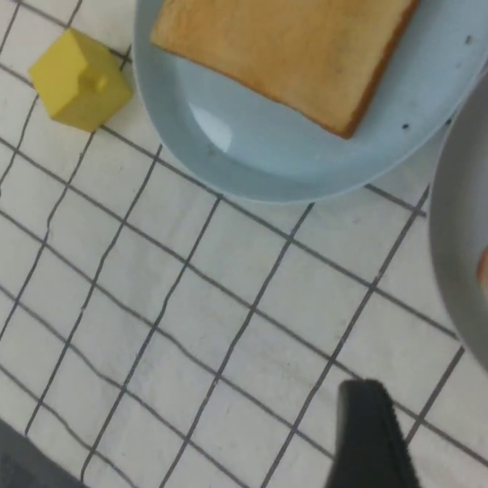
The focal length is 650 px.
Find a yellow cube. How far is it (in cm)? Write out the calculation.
Pixel: (76, 78)
Opposite edges: (46, 109), (111, 54)
Apparent span = √((111 − 46)² + (109 − 54)²) = 85 px
True span ≈ 5.0 cm
Depth = focal length × true span / apparent span = 650 × 5.0 / 85 = 38.2 cm
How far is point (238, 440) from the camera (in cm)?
33.5
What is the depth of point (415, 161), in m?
0.301
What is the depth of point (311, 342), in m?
0.320
